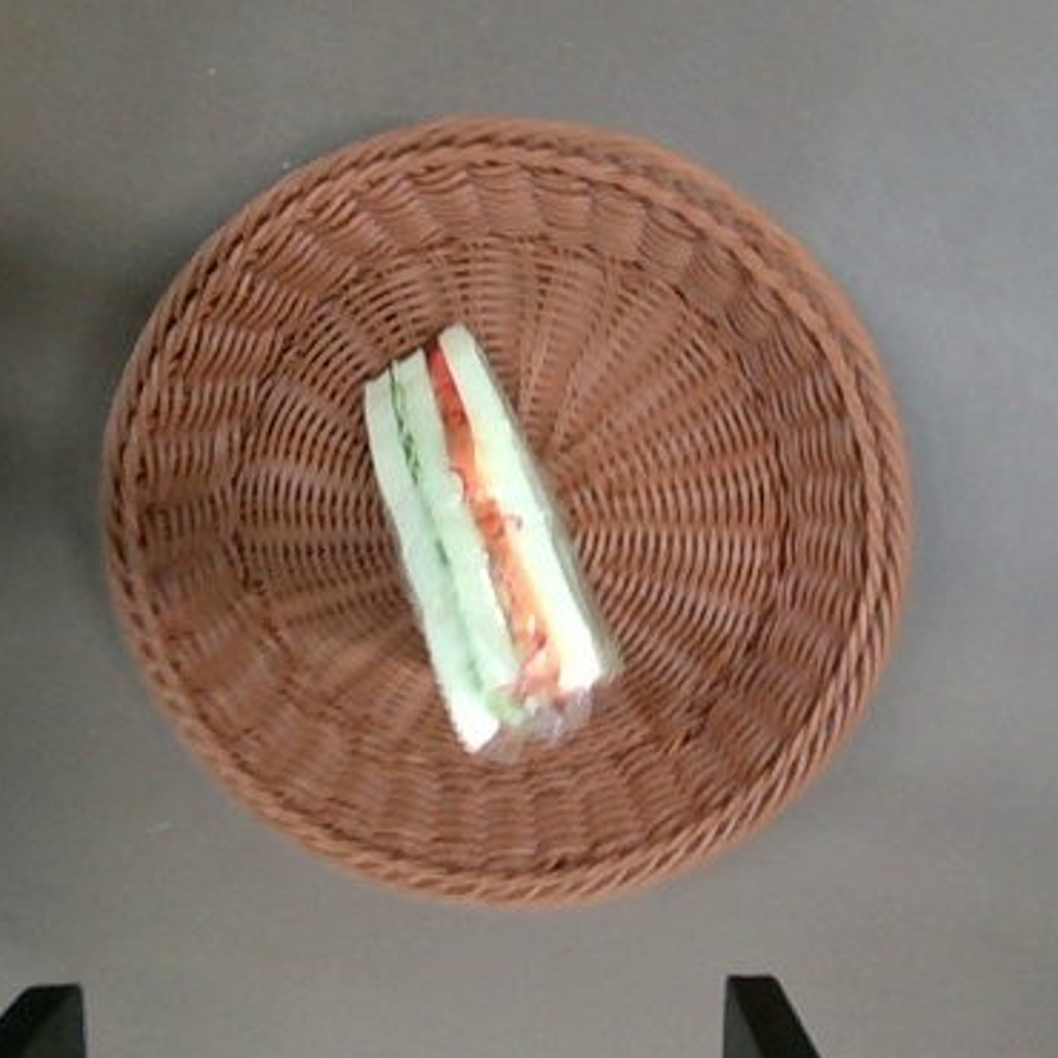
Which is further into the scene, the basket near (730, 716) or the sandwich near (490, 547)?
The basket.
Give your best guess for how wide the basket near (730, 716) is. Roughly is fine. Say it as you would aloud.
Twenty-nine centimetres.
Estimate the distance that separates the sandwich near (490, 547) and the basket near (730, 716). Roughly is fine. Say it as you would aloud.
Fourteen centimetres.
